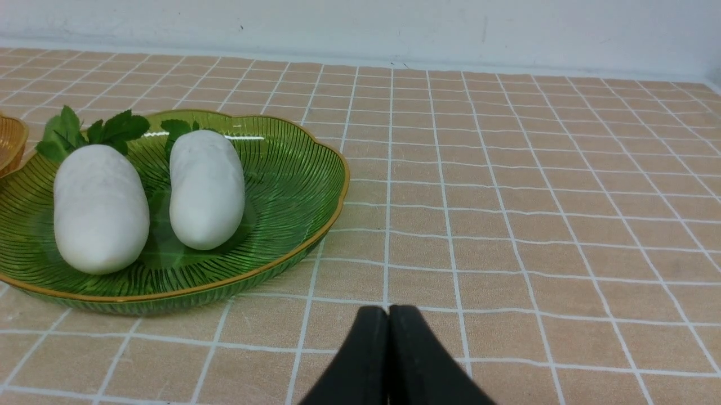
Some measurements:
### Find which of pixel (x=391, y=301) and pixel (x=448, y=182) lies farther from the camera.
pixel (x=448, y=182)

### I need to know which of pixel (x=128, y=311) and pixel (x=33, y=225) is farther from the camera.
pixel (x=33, y=225)

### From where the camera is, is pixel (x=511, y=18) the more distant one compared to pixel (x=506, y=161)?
yep

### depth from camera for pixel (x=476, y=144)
523 millimetres

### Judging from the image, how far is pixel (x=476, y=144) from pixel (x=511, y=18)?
264 millimetres

